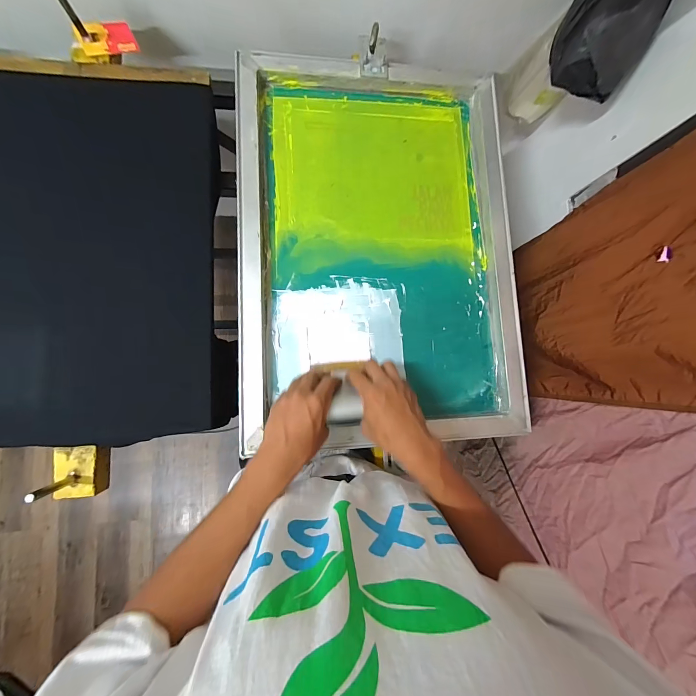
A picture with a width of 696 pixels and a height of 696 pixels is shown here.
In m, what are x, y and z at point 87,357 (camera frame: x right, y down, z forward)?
(-0.394, 0.014, 0.480)

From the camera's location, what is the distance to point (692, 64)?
480 millimetres

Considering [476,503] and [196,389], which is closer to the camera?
[476,503]

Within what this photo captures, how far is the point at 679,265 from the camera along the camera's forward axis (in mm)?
488

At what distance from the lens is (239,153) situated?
520mm

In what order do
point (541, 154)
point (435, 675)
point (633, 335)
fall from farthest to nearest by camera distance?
point (541, 154)
point (633, 335)
point (435, 675)

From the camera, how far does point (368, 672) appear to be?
0.167 metres

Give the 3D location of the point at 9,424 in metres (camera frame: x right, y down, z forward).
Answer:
(-0.508, 0.115, 0.475)

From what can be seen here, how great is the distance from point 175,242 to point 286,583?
576mm

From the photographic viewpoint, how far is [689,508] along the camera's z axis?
0.400 metres

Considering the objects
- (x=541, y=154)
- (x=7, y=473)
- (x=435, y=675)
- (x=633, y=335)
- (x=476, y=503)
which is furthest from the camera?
(x=7, y=473)

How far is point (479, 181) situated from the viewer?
0.582 m

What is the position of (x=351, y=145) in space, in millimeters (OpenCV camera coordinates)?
(6, -359, 561)

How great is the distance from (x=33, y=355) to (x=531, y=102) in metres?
1.079

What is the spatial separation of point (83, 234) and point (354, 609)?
1.938ft

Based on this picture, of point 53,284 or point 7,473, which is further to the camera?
point 7,473

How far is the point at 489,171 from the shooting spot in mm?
572

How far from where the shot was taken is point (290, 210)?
1.768ft

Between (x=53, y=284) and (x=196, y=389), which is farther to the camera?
(x=196, y=389)

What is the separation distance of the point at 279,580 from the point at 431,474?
19.1 centimetres

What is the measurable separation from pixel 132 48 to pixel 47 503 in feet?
4.937

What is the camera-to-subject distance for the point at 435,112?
1.961ft

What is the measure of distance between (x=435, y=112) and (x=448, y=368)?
0.483m
